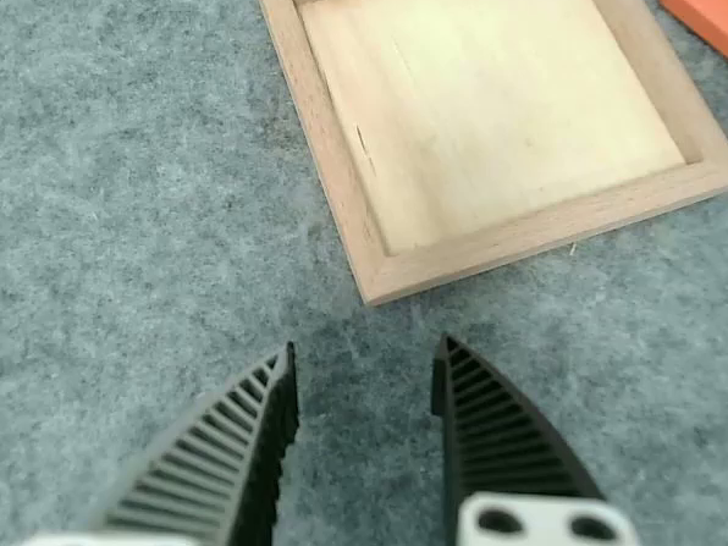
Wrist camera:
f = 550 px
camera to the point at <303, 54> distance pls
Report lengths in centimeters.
18.0 centimetres

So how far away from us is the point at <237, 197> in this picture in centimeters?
17.8 centimetres

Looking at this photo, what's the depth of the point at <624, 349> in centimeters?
16.6 centimetres

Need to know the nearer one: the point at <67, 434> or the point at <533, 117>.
the point at <67, 434>

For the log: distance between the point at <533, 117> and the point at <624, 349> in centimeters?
7.9 centimetres

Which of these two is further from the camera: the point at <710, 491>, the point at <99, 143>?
the point at <99, 143>

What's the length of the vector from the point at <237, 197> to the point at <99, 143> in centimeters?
5.2 centimetres

